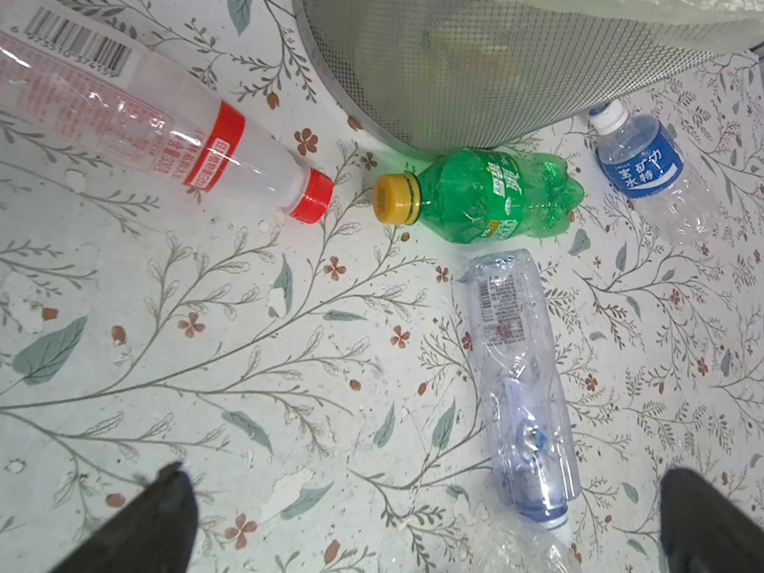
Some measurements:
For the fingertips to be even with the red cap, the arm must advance 19.8 cm.
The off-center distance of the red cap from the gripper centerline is 7.2 cm to the left.
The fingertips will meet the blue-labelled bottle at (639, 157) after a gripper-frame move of 17.9 cm to the right, 6.8 cm down and 35.6 cm forward.
